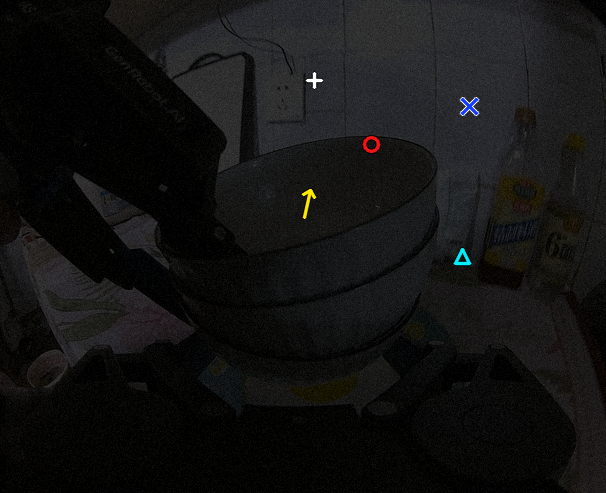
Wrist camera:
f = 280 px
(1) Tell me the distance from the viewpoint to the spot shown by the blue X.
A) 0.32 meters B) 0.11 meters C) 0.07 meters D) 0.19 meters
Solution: A
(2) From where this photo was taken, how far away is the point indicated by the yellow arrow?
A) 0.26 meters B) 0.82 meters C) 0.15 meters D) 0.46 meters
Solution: C
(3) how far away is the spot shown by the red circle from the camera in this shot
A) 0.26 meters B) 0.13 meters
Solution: B
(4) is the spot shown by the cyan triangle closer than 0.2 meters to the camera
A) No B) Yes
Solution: A
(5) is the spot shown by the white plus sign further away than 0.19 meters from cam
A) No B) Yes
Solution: B
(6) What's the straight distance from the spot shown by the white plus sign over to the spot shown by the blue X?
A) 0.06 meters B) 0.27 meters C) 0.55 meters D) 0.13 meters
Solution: B
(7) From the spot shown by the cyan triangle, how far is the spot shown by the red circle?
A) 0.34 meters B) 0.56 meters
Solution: A
